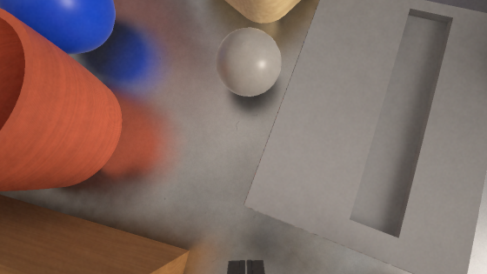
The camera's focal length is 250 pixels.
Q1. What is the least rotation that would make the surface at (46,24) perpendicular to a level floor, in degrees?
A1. 26°

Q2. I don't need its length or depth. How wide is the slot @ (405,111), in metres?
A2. 0.027 meters

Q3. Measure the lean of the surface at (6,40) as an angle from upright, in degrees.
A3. 2°

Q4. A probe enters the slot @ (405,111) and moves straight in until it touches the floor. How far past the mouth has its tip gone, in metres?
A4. 0.006 meters

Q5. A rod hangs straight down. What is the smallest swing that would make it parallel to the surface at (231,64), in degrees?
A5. 52°

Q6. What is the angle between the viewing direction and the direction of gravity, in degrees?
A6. 16°

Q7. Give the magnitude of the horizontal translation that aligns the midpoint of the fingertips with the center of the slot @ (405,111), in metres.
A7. 0.125 meters

